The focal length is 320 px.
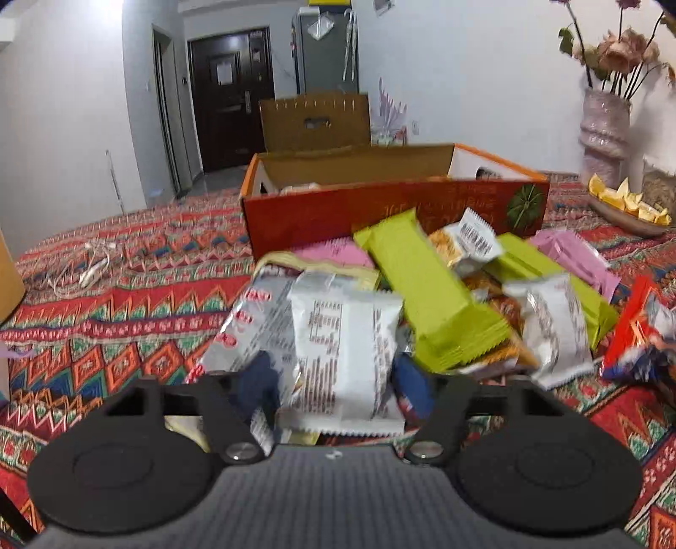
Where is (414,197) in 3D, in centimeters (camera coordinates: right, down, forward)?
(6.9, -7.4, 26.7)

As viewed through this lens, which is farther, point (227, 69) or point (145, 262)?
point (227, 69)

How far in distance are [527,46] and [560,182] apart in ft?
2.02

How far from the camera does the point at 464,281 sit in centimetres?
22.5

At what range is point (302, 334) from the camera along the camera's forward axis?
0.519ft

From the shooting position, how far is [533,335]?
155 millimetres

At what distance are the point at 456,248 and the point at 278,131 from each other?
3.195 feet

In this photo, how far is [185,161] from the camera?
3461 mm

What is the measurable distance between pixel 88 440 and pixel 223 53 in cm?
484.7

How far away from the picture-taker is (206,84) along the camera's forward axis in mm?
3541

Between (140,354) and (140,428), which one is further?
(140,354)

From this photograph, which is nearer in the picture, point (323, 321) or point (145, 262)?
point (323, 321)

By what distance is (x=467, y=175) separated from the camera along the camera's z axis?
0.44 m

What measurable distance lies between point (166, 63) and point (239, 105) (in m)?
1.32

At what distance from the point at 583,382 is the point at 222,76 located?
15.790ft

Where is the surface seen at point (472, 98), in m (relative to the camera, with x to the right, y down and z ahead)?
(0.590, -0.789, 1.106)

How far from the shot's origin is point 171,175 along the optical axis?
9.807 feet

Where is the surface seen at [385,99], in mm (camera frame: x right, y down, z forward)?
(361, -1345, 2043)

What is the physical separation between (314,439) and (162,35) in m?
4.07

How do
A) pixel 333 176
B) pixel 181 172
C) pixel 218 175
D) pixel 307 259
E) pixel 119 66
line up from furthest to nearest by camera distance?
pixel 218 175 → pixel 181 172 → pixel 119 66 → pixel 333 176 → pixel 307 259

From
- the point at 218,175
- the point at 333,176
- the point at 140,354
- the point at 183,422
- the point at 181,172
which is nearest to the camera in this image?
the point at 183,422

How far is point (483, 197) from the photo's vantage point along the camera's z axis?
0.913 feet

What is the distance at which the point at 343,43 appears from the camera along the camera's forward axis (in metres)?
2.28
